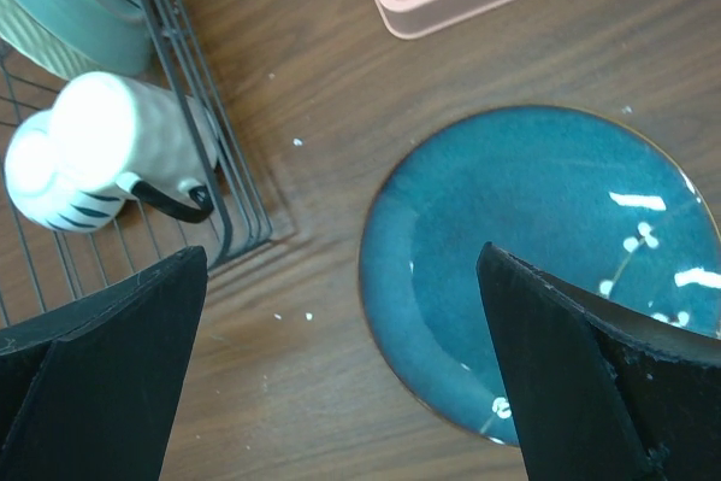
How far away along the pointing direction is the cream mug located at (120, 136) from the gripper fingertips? around 140 mm
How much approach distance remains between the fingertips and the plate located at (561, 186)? around 116 mm
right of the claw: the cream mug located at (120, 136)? no
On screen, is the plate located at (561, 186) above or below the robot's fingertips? above
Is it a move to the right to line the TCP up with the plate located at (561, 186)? yes
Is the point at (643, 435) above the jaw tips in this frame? no
